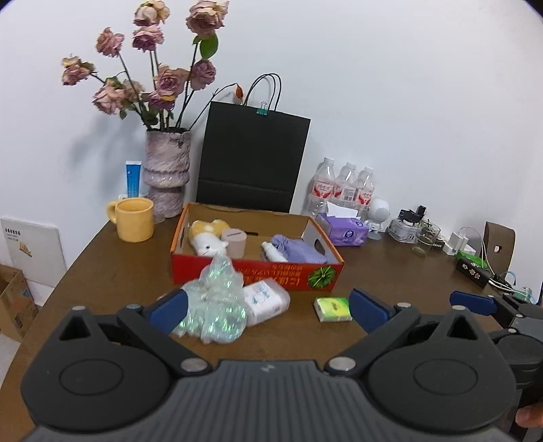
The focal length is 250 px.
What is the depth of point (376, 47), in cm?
60.1
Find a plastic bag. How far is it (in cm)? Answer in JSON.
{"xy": [217, 313], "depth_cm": 32.2}
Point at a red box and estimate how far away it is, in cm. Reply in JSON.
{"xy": [261, 224], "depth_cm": 66.3}
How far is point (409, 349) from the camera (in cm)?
6.0
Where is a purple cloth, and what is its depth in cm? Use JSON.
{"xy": [295, 251], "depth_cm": 57.3}
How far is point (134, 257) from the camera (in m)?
0.483
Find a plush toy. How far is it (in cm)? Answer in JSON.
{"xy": [204, 235], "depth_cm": 52.0}
